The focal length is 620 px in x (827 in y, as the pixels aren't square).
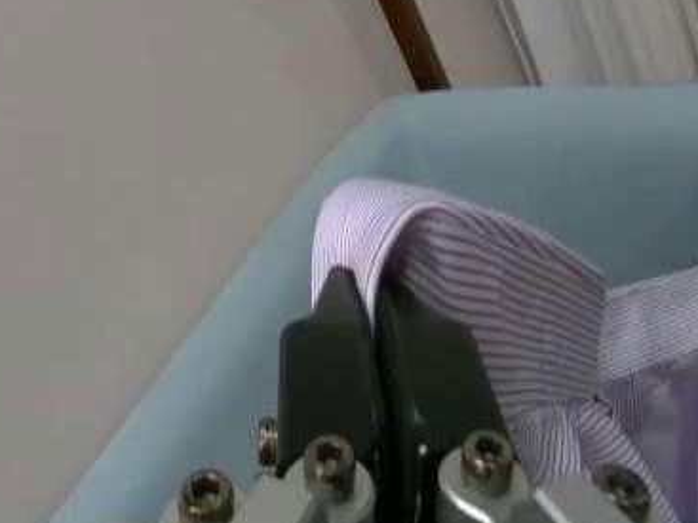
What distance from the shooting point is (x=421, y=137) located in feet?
2.923

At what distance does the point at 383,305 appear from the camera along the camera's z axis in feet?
0.446

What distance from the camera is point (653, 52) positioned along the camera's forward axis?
48.83 inches

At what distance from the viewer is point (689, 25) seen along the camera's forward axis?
3.919 feet
